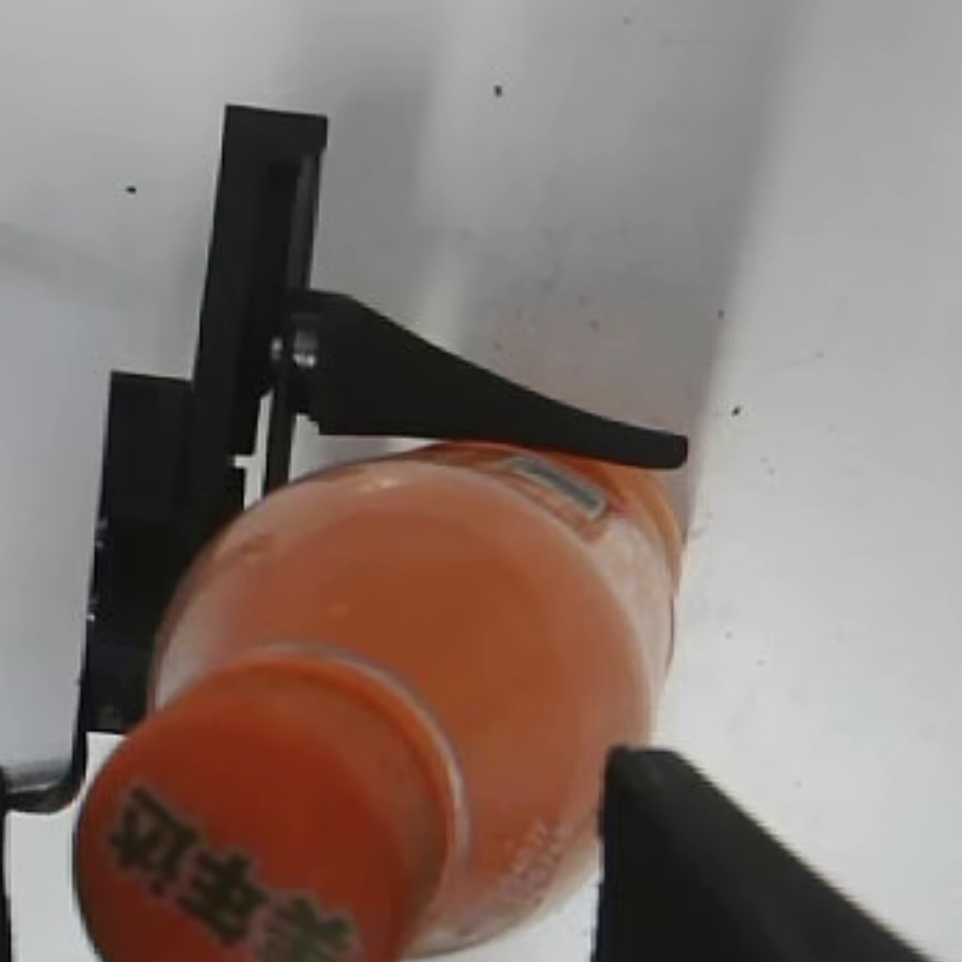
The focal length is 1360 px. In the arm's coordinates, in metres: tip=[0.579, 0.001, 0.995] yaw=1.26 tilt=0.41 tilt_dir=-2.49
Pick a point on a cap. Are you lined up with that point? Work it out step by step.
Cap: pixel (253, 891)
Spot straight below the gripper: (306, 858)
Offset right in the picture ≈ 0.000 m
Offset up in the picture ≈ 0.002 m
Picture right, in the arm's axes = (cos(yaw), sin(yaw)) = (cos(1.26), sin(1.26)) = (0.306, 0.952)
Picture up, in the arm's axes = (-sin(yaw), cos(yaw)) = (-0.952, 0.306)
Move = offset right * picture right + offset up * picture up = 0.000 * (0.306, 0.952) + 0.002 * (-0.952, 0.306) = (-0.002, 0.001) m
Target = tip + move = (0.579, 0.001) + (-0.002, 0.001) = (0.577, 0.002) m
Length of the move = sqrt((-0.002)^2 + 0.001^2) = 0.002 m
Lined up (within 0.02 m)? 0.002 < 0.02, so yes
